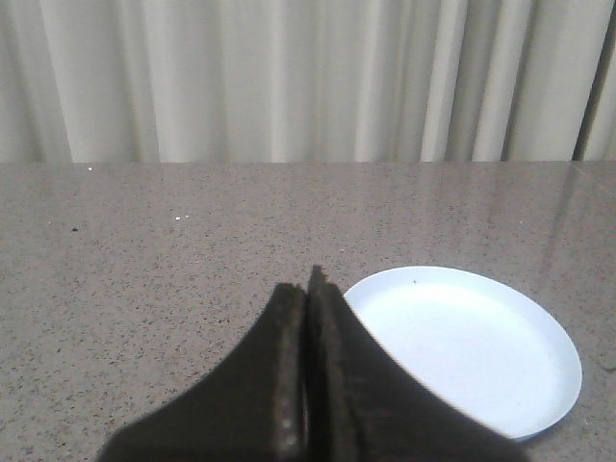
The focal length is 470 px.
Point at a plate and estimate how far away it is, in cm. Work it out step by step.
Pixel: (473, 350)
Edge pixels: (375, 274), (573, 406)
Size in pixels = sqrt((573 - 375)^2 + (406 - 274)^2) = 238 px
Actual size: about 18.4 cm
Depth = focal length * actual size / size in pixels = 470 * 18.4 / 238 = 36.3 cm
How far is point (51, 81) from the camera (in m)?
0.701
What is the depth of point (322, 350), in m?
0.090
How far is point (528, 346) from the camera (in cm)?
38.2
